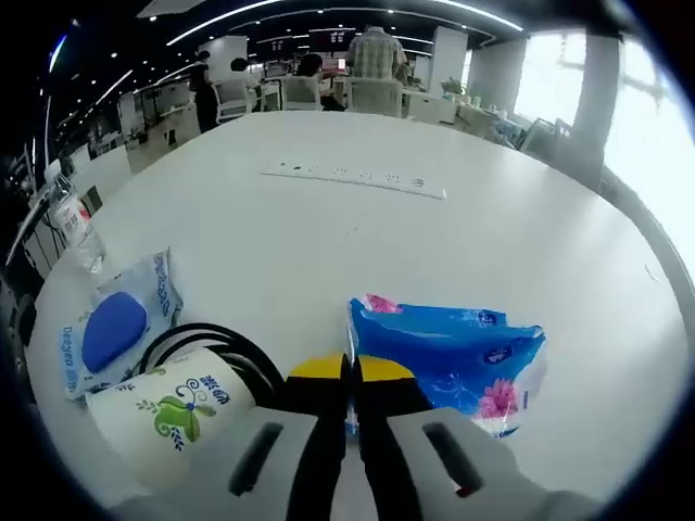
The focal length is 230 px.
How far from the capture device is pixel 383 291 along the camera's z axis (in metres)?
0.19

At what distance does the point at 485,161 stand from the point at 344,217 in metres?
0.47

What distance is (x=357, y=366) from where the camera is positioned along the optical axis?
0.333 feet

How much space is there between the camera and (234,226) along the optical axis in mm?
245

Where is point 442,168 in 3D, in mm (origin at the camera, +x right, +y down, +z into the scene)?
(177, -170, 398)

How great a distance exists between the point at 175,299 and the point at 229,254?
0.266ft

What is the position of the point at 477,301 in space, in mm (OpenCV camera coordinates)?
(115, 41, 184)

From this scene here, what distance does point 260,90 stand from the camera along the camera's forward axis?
2216 millimetres

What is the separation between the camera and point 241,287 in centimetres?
18.6

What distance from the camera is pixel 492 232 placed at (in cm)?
25.9

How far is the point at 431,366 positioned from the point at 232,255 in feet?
0.66

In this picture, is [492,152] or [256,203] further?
[492,152]

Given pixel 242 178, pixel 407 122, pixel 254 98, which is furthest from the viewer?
pixel 254 98

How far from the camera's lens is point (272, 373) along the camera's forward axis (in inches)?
4.98

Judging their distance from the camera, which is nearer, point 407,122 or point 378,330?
point 378,330

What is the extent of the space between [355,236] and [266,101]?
355.7cm

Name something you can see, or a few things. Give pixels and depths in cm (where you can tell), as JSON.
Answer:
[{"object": "blue wipes pack", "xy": [114, 328]}, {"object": "water bottle", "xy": [73, 228]}, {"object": "blue tissue pack", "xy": [451, 353], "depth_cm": 11.1}, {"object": "black cable coil", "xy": [217, 347]}, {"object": "white table", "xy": [358, 250], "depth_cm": 22.5}, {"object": "white power strip", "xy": [353, 178], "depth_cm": 33.3}]

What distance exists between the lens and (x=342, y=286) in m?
0.19
